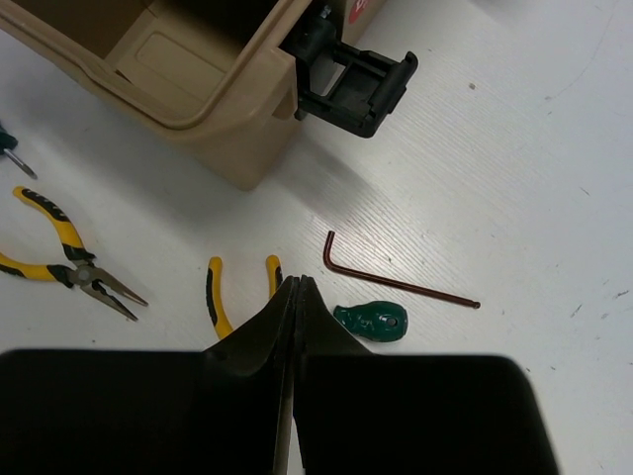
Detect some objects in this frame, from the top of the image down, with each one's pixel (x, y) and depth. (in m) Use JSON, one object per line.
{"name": "beige plastic toolbox", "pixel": [227, 83], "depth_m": 0.192}
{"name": "green screwdriver", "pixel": [8, 142], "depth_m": 0.364}
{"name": "brown hex key", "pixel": [357, 274], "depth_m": 0.343}
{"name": "yellow black pliers", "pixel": [91, 279], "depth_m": 0.340}
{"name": "yellow black pliers", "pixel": [223, 327], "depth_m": 0.330}

